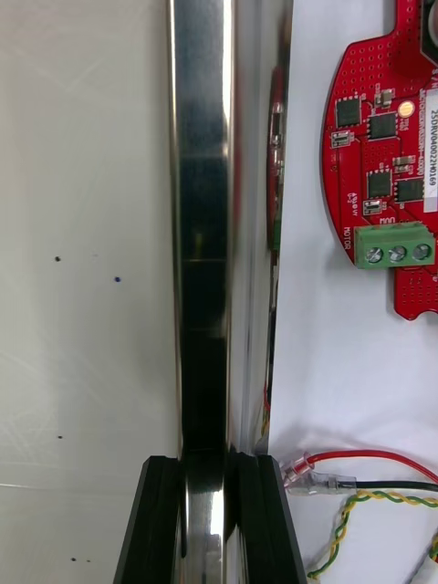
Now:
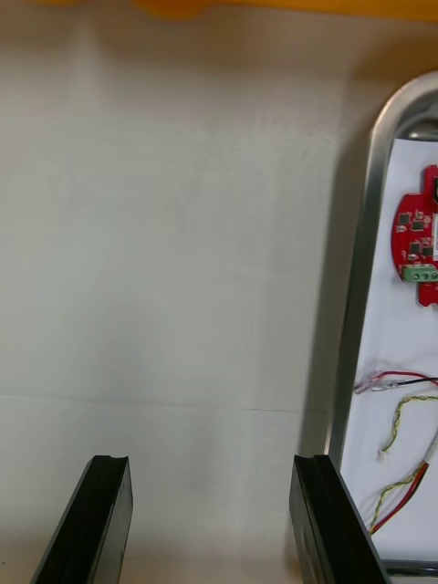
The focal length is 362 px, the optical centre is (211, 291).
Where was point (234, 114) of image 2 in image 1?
out of view
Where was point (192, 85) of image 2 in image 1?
out of view
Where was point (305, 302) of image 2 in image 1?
out of view
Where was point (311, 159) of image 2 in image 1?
out of view
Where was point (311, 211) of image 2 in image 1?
out of view
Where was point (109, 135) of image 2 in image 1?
out of view
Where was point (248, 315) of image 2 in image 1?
out of view
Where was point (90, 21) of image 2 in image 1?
out of view
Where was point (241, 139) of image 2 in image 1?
out of view
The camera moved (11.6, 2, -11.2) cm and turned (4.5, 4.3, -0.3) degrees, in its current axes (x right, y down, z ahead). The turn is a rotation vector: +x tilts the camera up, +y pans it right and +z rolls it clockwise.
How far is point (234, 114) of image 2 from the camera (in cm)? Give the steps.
Same point in image 1: out of view, so can't triangulate
Estimated depth ≈ 20.4 cm
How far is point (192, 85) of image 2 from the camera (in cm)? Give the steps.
Same point in image 1: out of view, so can't triangulate
Estimated depth ≈ 20.0 cm
